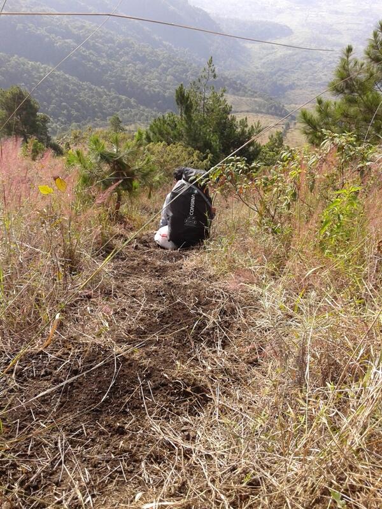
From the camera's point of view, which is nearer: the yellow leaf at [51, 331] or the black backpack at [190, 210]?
That's the yellow leaf.
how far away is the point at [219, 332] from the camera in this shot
Somewhere near 7.0 ft.
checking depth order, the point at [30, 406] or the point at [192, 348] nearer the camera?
The nearer one is the point at [30, 406].
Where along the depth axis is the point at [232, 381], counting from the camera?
That's 6.1 ft.
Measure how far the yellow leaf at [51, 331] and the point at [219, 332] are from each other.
Looks like 3.0 ft.
